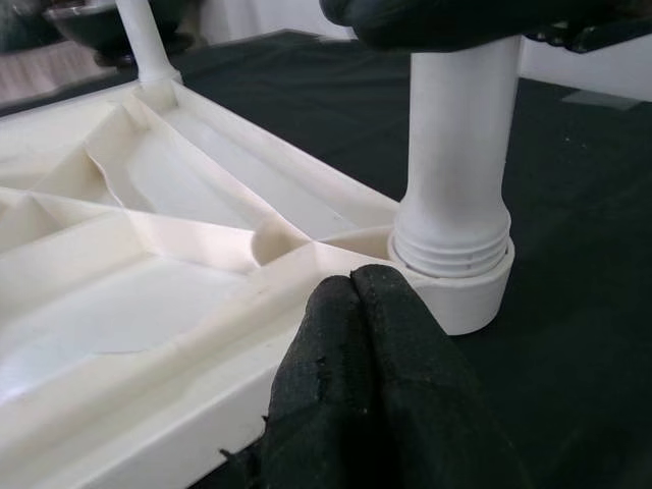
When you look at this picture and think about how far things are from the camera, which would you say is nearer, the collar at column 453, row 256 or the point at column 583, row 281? The collar at column 453, row 256 is closer to the camera.
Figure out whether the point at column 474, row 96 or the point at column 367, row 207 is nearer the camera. It looks like the point at column 474, row 96 is nearer.
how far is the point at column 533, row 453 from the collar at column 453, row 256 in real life My estimate is 0.085m.
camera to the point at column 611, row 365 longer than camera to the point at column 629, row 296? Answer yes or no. no
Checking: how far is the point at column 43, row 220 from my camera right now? About 0.287m.
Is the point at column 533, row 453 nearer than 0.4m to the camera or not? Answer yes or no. yes
